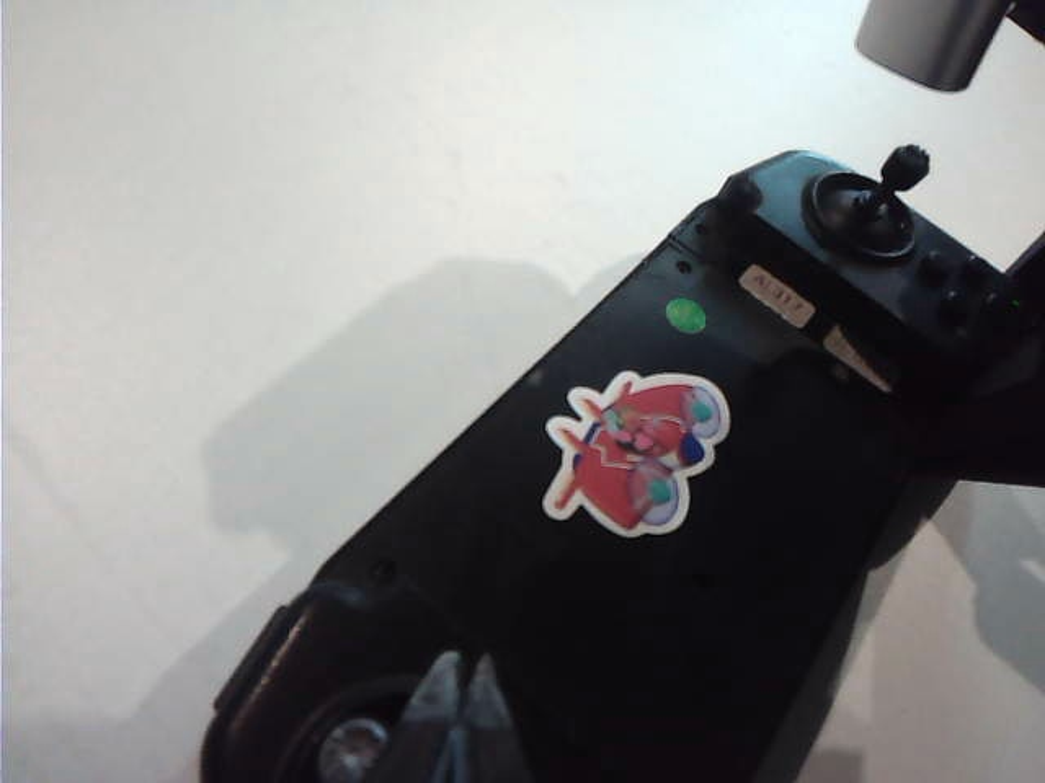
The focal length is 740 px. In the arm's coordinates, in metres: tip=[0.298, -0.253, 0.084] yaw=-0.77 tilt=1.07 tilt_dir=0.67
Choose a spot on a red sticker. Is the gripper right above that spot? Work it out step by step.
Red sticker: pixel (637, 452)
Where the gripper would land: (415, 740)
Gap right in the image ~ 0.037 m
Gap up in the image ~ 0.054 m
Image right, in the arm's axes = (cos(yaw), sin(yaw)) = (cos(-0.77), sin(-0.77)) = (0.718, -0.696)
Image up, in the arm's axes = (-sin(yaw), cos(yaw)) = (0.696, 0.718)
Move = gap right * image right + gap up * image up = 0.037 * (0.718, -0.696) + 0.054 * (0.696, 0.718) = (0.064, 0.013) m
Target = tip + move = (0.298, -0.253) + (0.064, 0.013) = (0.362, -0.240) m
Distance to move = sqrt(0.064**2 + 0.013**2) = 0.065 m
Lined up (within 0.02 m)? 0.065 >= 0.02, so no
